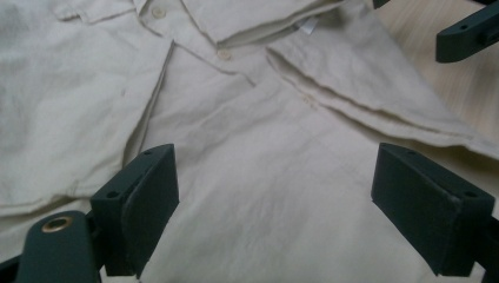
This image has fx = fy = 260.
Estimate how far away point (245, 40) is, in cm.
21.5
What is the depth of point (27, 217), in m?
0.12
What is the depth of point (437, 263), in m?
0.07
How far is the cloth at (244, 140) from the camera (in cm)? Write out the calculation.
Real span ≈ 24.9 cm
Edges: (86, 140), (486, 140)
Span in the image = 486 - 86 = 400 px
Depth = focal length * real span / span in the image = 260 * 24.9 / 400 = 16.2 cm
